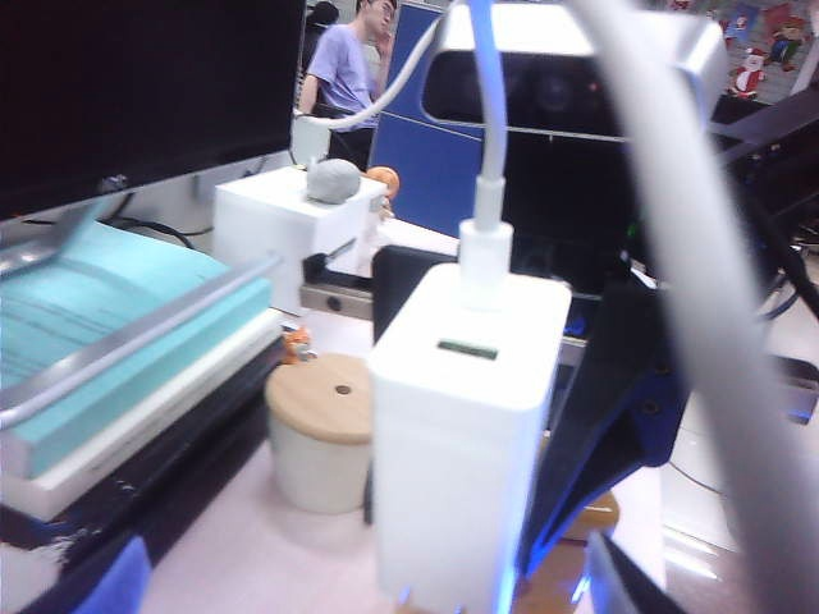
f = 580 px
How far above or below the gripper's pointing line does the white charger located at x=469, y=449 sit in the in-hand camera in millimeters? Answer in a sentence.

For the arm to point straight at the white charger located at x=469, y=449, its up/down shift in the gripper's own frame is 8 mm up.

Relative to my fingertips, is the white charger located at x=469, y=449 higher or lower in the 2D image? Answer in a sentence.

In the 2D image, the white charger located at x=469, y=449 appears higher than the fingertips.

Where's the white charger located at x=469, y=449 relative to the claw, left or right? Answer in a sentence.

In this image, the white charger located at x=469, y=449 sits on the gripper's right.

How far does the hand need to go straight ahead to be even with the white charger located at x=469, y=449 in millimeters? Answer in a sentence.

Projected onto the approach axis, the distance from the fingertips to the white charger located at x=469, y=449 comes to 13 mm.

